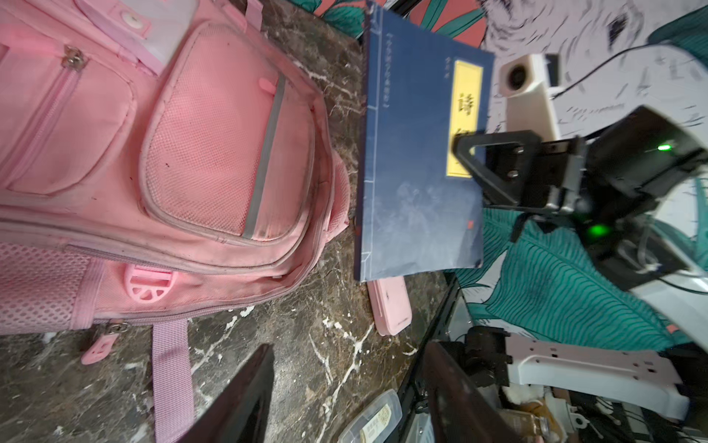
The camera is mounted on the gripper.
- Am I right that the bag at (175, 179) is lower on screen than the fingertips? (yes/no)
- No.
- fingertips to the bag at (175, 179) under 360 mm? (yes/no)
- Yes.
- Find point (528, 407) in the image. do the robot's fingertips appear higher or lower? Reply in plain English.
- In the image, the robot's fingertips appear higher than point (528, 407).
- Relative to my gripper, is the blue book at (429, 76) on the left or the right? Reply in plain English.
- The side of the gripper that the blue book at (429, 76) is on is the right.
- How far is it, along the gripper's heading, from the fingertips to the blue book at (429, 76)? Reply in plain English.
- For the fingertips to be even with the blue book at (429, 76), the arm must advance 167 mm.
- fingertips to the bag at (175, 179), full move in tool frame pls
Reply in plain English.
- Measured from the fingertips in the gripper's frame, the bag at (175, 179) lies 137 mm left, 20 mm up and 132 mm forward.
